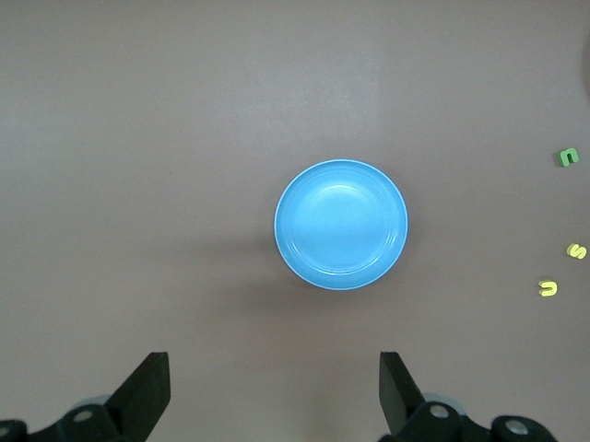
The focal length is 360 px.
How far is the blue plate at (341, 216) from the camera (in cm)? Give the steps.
Actual span: about 19.5 cm
Edges: (275, 224), (407, 224)
Span in the image = 407 - 275 = 132 px
Depth = focal length * actual span / span in the image = 360 * 19.5 / 132 = 53.2 cm
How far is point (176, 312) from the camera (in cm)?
58.1
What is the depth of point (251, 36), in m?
0.507
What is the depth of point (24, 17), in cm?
50.7
